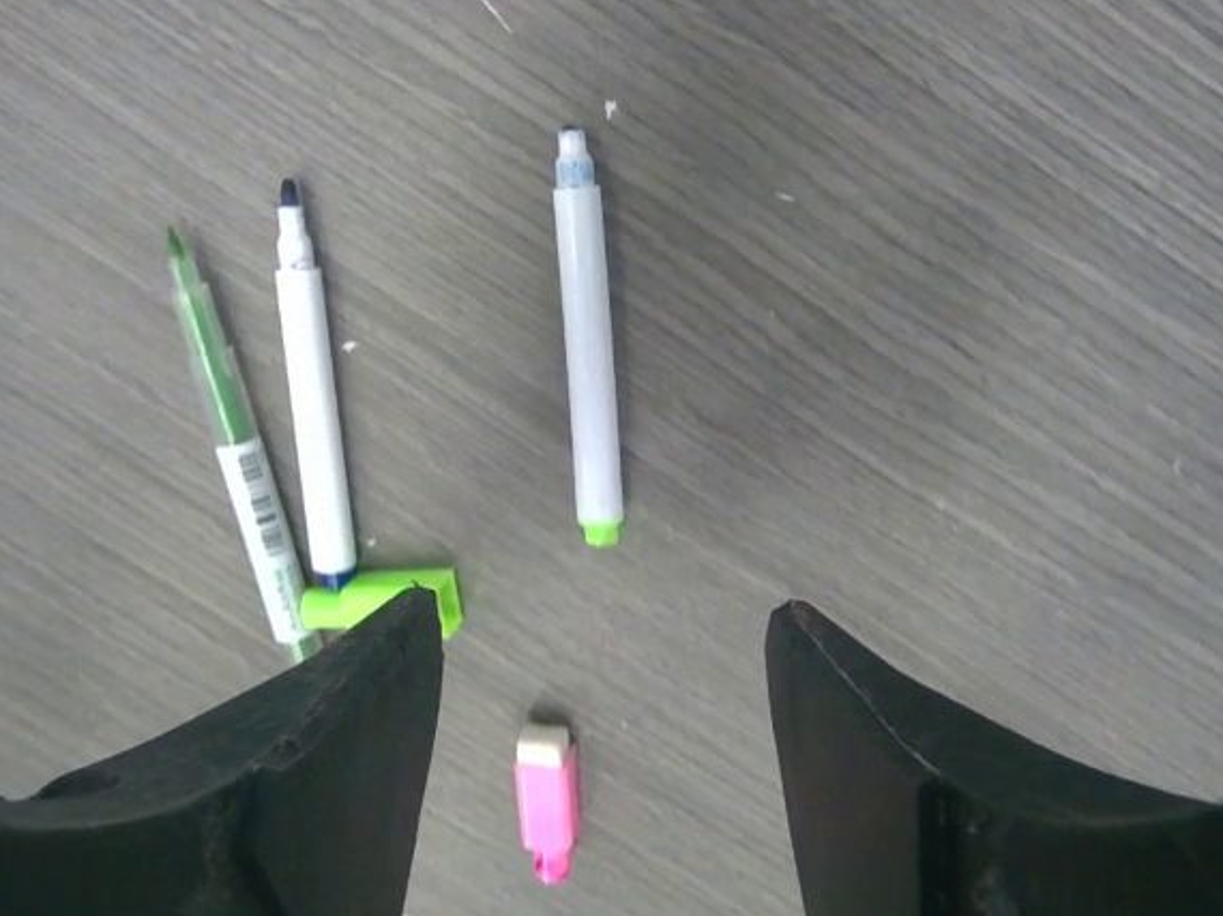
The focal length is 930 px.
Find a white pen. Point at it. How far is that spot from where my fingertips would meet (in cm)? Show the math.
Where the fingertips would meet: pixel (600, 617), depth ~ 14.9 cm
White pen: pixel (576, 191), depth ~ 17.2 cm
Forward = object depth - fingertip depth = 17.2 - 14.9 = 2.3 cm
Right of the fingertips ~ -0.5 cm
Down from the fingertips ~ -7.6 cm
Straight-line distance = sqrt(forward**2 + right**2 + down**2) = sqrt(2.3**2 + (-0.5)**2 + (-7.6)**2) = 8.0 cm
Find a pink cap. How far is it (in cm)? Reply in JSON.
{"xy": [546, 741], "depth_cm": 21.5}
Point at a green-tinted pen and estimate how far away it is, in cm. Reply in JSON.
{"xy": [211, 352], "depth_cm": 19.5}
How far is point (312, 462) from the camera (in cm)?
20.1
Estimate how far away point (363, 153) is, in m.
0.182
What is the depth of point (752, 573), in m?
0.202
